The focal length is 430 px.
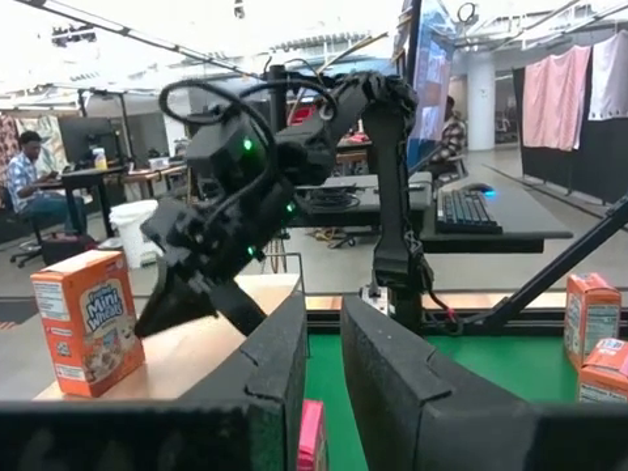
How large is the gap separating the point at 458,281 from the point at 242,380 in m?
3.296

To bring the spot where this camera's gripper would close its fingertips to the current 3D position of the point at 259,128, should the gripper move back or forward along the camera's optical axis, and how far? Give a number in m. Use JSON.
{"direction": "forward", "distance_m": 0.296}

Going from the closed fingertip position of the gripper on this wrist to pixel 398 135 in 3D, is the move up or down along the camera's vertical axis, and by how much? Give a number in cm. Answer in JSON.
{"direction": "up", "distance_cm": 16.8}

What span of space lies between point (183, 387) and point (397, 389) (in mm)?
364

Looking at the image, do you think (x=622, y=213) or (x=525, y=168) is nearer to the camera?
(x=622, y=213)

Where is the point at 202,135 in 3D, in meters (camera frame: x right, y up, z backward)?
(-0.106, 0.095, -0.395)

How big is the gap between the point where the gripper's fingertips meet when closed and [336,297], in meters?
0.802

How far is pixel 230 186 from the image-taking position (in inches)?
15.57

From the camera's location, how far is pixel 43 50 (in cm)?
489.3

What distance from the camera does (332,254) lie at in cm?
385.9

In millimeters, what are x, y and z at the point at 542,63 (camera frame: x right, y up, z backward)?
(2558, 1934, -4930)

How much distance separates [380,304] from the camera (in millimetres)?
826

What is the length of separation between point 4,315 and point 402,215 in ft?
11.487

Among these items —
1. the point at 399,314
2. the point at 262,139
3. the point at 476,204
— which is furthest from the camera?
the point at 476,204

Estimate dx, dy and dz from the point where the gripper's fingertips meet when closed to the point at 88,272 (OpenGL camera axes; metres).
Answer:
(-0.205, -0.013, -0.255)

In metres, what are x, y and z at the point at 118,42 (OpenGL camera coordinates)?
(-2.352, 2.322, -4.936)

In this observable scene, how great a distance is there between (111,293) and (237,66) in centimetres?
522.5

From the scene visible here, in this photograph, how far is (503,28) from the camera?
15.853 feet

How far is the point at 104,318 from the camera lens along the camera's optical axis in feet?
1.245

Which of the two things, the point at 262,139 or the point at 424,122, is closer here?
the point at 262,139

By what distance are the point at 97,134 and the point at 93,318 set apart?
14.009 feet

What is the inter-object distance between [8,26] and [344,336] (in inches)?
252.66

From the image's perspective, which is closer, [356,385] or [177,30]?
[356,385]

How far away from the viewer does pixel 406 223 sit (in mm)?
702

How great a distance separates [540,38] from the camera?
4836mm

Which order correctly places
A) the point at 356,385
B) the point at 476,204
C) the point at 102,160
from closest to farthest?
the point at 356,385 → the point at 476,204 → the point at 102,160

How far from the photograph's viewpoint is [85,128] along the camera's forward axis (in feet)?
13.018
